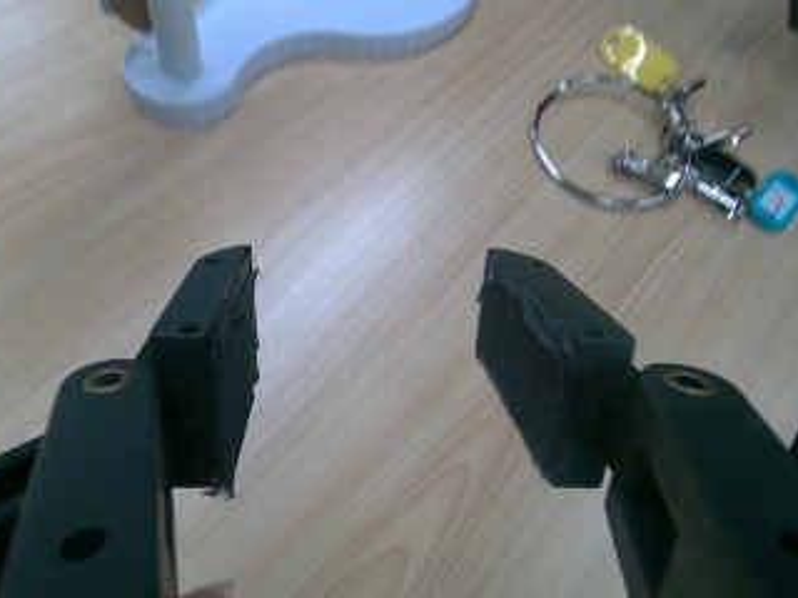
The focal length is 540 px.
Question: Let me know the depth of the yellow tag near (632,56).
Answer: 31.8 cm.

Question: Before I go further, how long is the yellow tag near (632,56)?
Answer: 4.4 cm.

